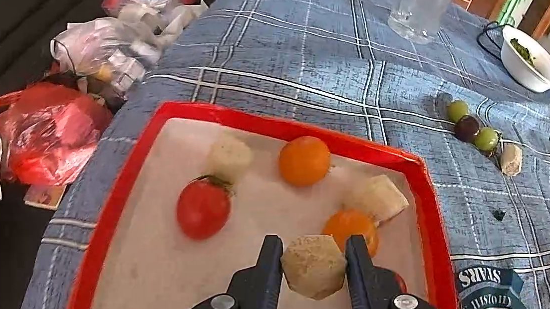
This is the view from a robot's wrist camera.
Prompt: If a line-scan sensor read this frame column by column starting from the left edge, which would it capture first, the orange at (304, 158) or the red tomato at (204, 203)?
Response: the red tomato

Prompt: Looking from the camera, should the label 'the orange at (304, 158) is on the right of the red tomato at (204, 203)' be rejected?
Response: no

